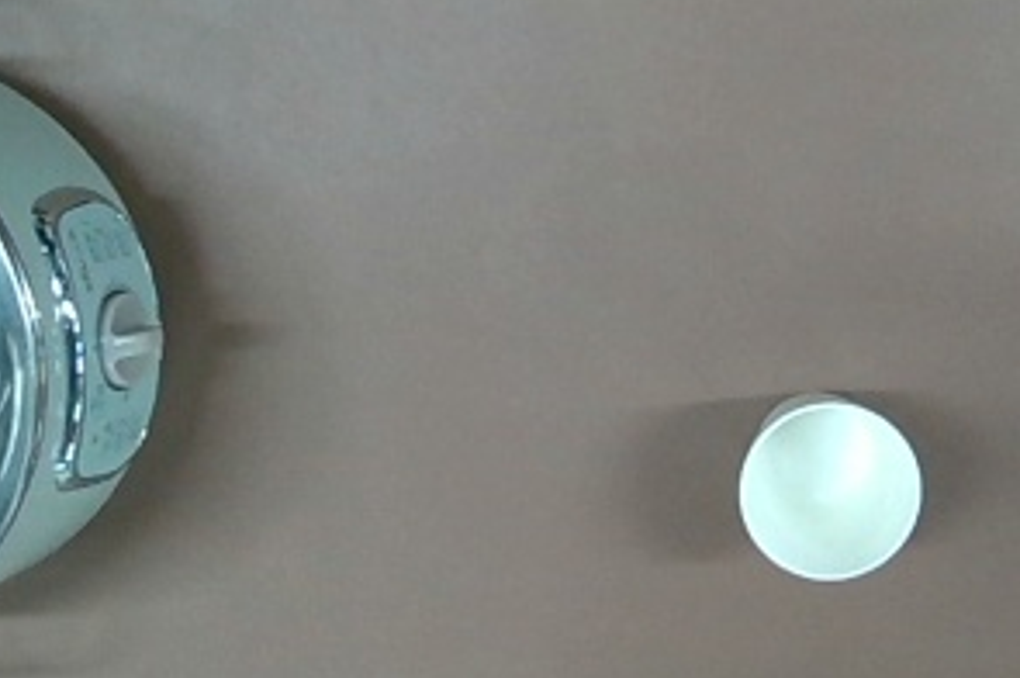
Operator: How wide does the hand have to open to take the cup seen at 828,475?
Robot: The width of the cup seen at 828,475 is 3.1 in.
